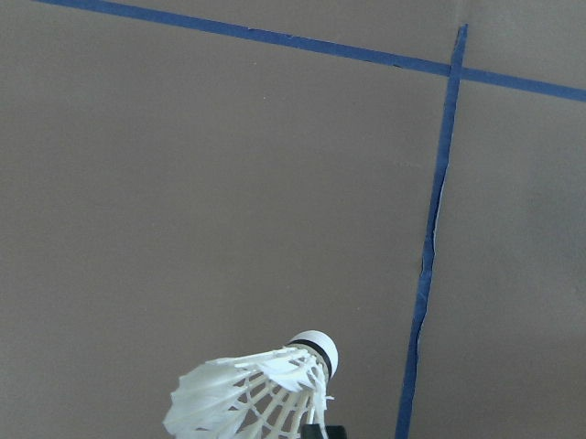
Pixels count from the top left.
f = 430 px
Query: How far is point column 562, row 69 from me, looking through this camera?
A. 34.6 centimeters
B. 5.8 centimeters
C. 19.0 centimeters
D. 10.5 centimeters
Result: A
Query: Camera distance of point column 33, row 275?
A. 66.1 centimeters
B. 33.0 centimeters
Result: B
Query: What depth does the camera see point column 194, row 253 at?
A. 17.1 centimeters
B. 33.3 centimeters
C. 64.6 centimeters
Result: B
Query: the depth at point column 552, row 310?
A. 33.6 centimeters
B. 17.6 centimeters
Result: A
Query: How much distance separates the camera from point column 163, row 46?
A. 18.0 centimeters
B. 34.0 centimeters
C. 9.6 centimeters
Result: B
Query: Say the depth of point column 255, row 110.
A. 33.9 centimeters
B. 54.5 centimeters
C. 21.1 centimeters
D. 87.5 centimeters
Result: A
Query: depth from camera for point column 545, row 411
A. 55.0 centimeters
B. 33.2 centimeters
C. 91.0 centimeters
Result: B
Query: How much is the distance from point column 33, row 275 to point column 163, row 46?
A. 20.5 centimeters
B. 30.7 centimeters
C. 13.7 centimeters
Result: A
